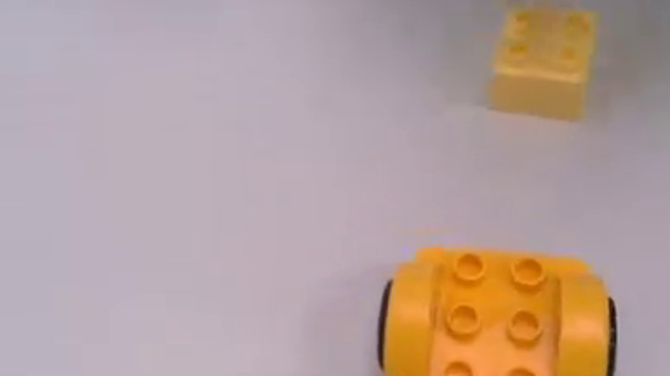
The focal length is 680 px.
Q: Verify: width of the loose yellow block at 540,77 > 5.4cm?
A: No.
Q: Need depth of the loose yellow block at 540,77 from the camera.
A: Approximately 22.8cm.
